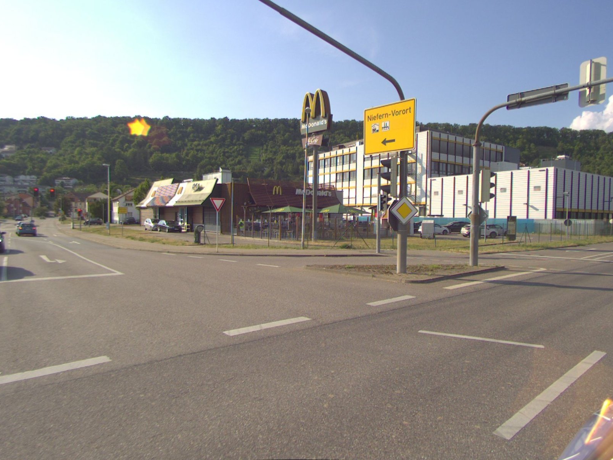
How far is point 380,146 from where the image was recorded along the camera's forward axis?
11650 mm

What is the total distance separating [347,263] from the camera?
15568 millimetres

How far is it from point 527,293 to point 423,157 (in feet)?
223

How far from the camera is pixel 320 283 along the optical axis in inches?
391

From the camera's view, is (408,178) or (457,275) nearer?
(457,275)

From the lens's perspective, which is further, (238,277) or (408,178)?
(408,178)

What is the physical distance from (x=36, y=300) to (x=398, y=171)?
7574 cm

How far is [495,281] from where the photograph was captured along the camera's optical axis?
10265 millimetres

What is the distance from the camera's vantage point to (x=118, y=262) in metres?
15.9

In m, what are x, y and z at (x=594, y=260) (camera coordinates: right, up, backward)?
(12.37, -1.27, -16.58)

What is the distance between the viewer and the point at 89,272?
1218 centimetres

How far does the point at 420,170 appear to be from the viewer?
240 ft

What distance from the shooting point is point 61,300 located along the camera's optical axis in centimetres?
754

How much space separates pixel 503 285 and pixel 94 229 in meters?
61.1

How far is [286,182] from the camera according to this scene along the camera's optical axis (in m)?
43.6

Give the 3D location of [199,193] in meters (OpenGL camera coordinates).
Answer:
(-12.00, 3.98, -42.26)

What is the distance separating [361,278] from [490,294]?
345 cm

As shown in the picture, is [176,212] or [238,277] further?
[176,212]

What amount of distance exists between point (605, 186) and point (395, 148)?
232 feet

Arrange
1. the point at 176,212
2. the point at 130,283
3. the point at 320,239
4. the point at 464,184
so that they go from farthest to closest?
the point at 464,184 > the point at 176,212 > the point at 320,239 > the point at 130,283

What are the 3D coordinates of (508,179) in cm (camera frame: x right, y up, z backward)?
(3140, 761, -5946)

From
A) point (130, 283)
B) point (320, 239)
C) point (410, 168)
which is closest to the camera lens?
point (130, 283)

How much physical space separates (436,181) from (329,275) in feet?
211
